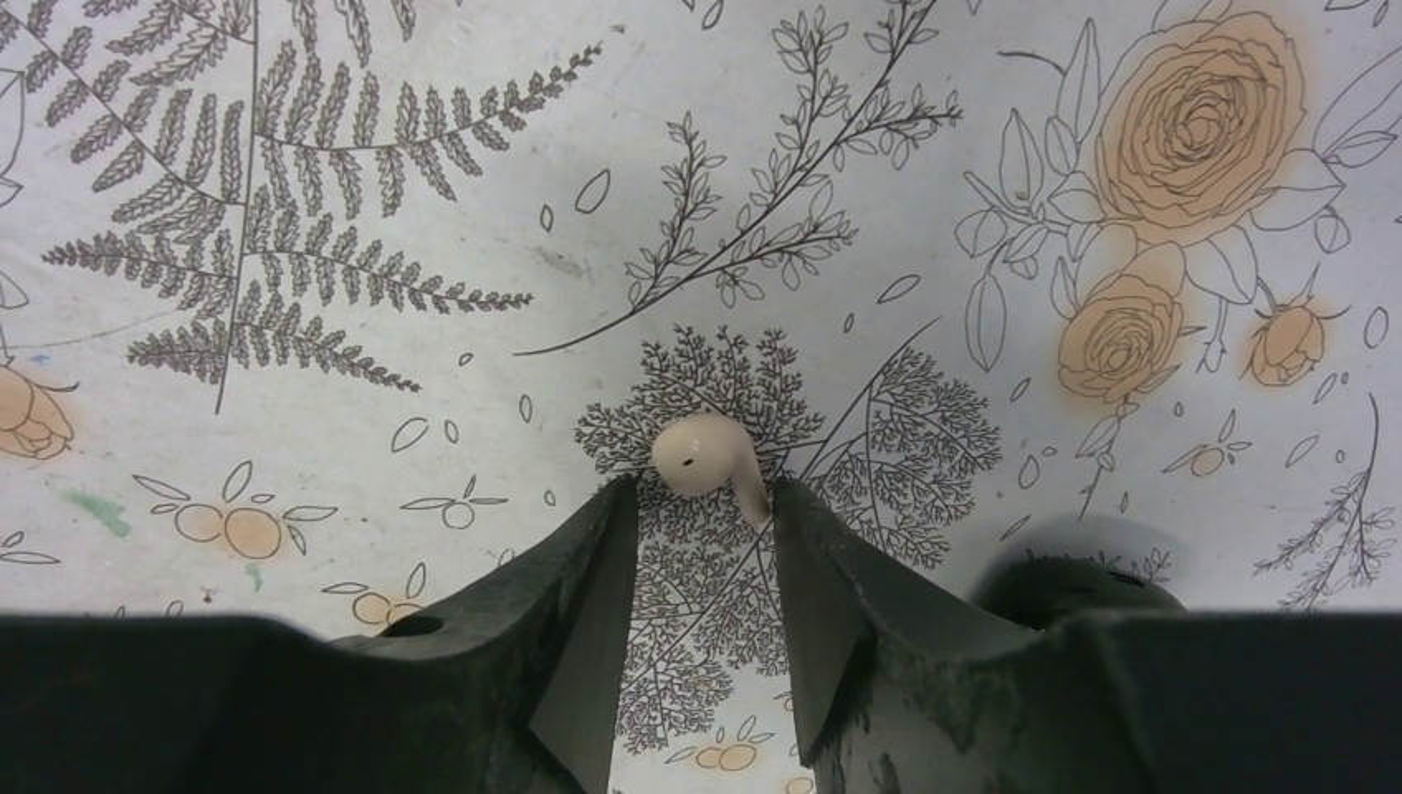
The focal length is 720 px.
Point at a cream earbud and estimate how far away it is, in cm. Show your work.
Position in the image: (703, 447)
Edge pixels: (657, 438), (761, 478)
Size in pixels = √((761 − 657)² + (478 − 438)²) = 111 px
Real size ≈ 2.4 cm
Distance from the camera = focal length × real size ÷ size in pixels = 720 × 2.4 ÷ 111 = 15.6 cm
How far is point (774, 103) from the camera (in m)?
0.119
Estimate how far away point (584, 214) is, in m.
0.124
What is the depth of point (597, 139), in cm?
11.8
